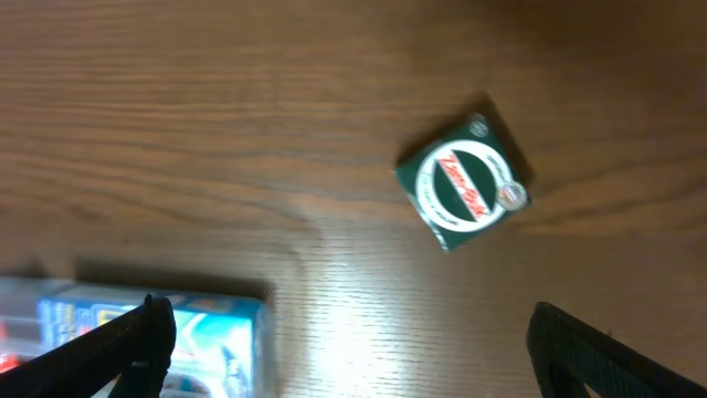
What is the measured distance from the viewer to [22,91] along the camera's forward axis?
27.9cm

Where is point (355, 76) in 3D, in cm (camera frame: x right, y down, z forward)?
(0.3, -8.1, 24.2)

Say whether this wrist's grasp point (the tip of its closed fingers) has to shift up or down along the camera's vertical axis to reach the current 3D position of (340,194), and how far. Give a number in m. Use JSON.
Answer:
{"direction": "up", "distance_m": 0.037}

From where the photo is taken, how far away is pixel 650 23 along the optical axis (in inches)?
8.36

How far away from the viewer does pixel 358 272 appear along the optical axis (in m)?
0.266

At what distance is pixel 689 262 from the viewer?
23.2 cm

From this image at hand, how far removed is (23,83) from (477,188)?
348mm

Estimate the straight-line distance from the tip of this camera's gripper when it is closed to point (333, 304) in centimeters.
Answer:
18.5

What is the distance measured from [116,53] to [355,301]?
256 millimetres

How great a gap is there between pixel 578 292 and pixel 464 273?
3.05 inches

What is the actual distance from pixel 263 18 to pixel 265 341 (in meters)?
0.237

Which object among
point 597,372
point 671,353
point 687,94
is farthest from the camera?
point 671,353

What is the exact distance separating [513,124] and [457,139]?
4.7 centimetres

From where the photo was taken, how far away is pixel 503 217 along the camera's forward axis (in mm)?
218

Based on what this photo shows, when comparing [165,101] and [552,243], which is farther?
[165,101]

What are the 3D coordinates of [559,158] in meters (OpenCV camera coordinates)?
(0.136, -0.025, 0.232)

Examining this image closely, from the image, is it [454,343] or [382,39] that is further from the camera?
[454,343]

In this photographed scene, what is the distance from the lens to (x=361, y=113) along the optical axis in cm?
24.5

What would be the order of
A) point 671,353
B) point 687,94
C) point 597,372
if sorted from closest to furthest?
1. point 597,372
2. point 687,94
3. point 671,353

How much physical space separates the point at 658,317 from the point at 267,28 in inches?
13.01

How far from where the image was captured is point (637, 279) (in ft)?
0.781

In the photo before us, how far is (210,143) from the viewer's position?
0.868 ft

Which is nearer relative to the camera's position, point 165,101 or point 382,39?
point 382,39

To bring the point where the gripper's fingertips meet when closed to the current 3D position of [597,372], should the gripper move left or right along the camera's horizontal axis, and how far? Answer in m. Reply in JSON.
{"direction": "right", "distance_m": 0.049}

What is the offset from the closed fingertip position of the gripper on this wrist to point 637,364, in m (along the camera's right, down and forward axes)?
(0.053, -0.004, -0.030)

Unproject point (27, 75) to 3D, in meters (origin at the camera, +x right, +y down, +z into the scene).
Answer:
(-0.251, -0.094, 0.276)

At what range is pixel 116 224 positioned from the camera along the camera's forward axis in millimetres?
288
